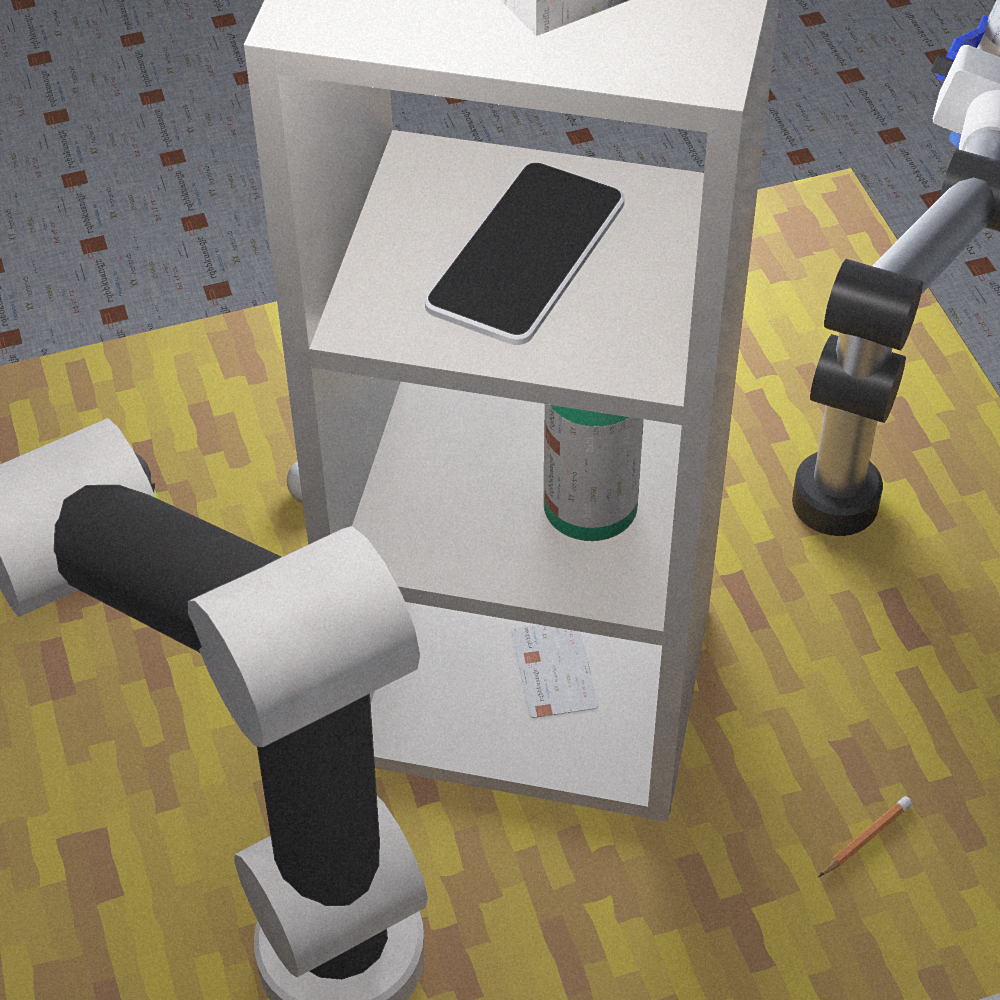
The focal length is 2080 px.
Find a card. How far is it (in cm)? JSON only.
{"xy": [554, 670], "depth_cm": 162.8}
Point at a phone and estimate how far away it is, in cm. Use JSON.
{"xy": [525, 253], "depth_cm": 127.7}
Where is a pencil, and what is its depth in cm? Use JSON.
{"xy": [868, 834], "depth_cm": 154.2}
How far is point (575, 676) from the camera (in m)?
1.62
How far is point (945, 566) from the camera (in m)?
1.71
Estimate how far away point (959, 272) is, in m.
2.99
